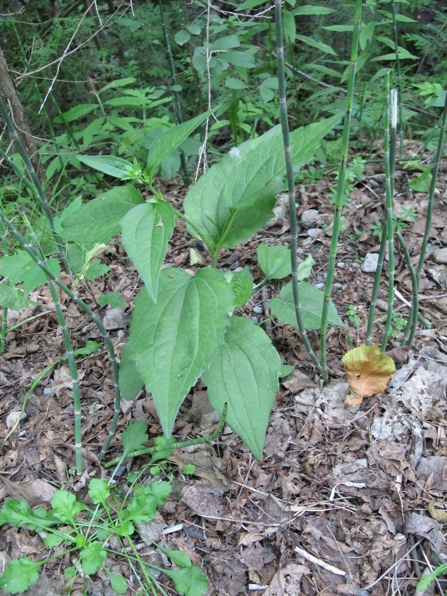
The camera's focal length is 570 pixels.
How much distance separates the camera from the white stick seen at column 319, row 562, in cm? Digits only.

57.2

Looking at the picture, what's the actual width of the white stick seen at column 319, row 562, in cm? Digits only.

0.7

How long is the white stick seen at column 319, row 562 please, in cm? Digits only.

5.7

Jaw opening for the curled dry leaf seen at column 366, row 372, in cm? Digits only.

5.8

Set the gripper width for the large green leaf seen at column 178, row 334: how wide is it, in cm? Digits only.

8.7

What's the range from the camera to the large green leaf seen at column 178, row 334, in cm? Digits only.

54.9

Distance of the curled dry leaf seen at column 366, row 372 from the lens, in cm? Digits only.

67.3

